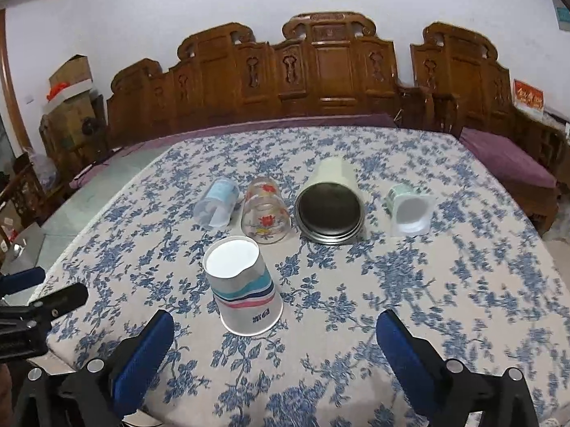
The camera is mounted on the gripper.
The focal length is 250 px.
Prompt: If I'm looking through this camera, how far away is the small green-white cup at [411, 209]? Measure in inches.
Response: 12 inches.

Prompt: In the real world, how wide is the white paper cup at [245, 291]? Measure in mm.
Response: 56 millimetres.

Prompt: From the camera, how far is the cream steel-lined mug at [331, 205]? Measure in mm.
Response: 329 millimetres.

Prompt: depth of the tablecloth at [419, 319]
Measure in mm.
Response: 225 millimetres.

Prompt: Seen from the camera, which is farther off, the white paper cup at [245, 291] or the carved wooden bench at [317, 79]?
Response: The carved wooden bench.

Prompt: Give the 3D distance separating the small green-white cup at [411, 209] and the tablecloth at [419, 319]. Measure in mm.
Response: 149 millimetres.

